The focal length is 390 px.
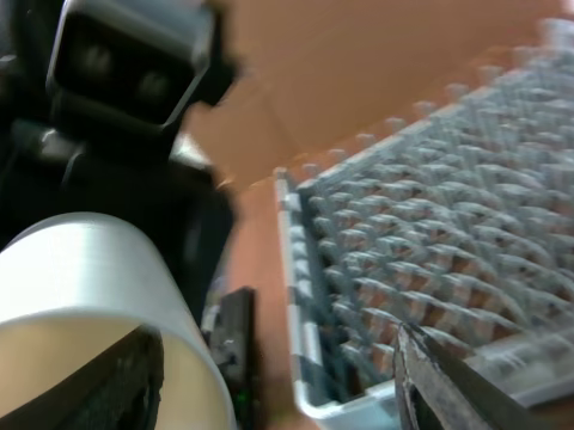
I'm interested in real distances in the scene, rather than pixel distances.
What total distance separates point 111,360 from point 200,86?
0.306ft

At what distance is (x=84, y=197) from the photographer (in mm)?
148

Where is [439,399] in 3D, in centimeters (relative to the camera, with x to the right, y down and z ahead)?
(2.6, 3.2, 6.8)

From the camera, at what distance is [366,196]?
66.5cm

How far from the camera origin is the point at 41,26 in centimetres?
16.5

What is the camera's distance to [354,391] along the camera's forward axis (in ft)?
1.429

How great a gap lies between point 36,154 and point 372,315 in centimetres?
43.5

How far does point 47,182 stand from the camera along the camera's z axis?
145mm

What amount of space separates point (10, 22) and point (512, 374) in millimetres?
404

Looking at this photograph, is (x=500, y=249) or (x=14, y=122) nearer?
(x=14, y=122)

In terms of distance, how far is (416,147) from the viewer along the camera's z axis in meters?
0.689

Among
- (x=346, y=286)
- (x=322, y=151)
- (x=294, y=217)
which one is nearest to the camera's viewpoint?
(x=346, y=286)

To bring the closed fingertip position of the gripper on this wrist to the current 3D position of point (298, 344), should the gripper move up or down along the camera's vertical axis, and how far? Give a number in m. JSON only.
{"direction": "down", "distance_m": 0.104}

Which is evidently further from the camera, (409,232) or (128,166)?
(409,232)

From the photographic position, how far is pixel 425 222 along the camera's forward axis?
0.556m

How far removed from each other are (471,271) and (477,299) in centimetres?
3.7

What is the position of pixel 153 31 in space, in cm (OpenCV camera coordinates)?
(-4.1, -5.6, 11.7)

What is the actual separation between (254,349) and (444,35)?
69.8cm

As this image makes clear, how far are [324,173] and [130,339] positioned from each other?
0.698m

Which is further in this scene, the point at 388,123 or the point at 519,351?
the point at 388,123

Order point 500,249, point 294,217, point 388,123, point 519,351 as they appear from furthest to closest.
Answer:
point 388,123, point 294,217, point 500,249, point 519,351

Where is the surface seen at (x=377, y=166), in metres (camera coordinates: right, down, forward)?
(0.163, -0.088, 0.708)

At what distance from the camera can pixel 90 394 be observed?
63mm

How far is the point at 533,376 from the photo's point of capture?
0.319 meters

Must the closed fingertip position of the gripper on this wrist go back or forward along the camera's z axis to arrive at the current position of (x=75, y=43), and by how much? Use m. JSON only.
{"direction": "forward", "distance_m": 0.023}

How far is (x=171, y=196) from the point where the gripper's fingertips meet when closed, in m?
0.088

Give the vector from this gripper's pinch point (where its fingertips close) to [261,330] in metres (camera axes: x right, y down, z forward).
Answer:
(-0.036, 0.143, 0.502)
